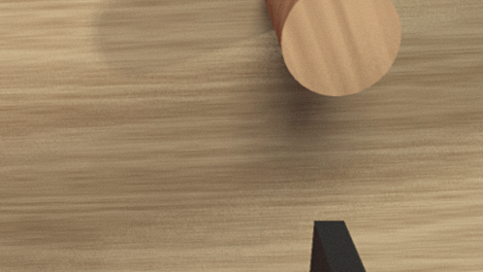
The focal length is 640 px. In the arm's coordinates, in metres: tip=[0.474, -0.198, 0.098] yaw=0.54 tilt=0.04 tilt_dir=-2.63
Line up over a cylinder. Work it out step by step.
Cylinder: pixel (328, 19)
Spot straight below the gripper: (170, 110)
Error right in the picture ≈ 0.038 m
Error up in the picture ≈ 0.047 m
Picture right, in the arm's axes = (cos(yaw), sin(yaw)) = (cos(0.54), sin(0.54)) = (0.858, 0.514)
Picture up, in the arm's axes = (-sin(yaw), cos(yaw)) = (-0.514, 0.858)
Move = error right × picture right + error up × picture up = 0.038 × (0.858, 0.514) + 0.047 × (-0.514, 0.858) = (0.008, 0.060) m
Goal = tip + move = (0.474, -0.198) + (0.008, 0.060) = (0.482, -0.138) m
Distance to move = √(0.008² + 0.060²) = 0.061 m
Already lined up (within 0.02 m)? 0.061 ≥ 0.02, so no
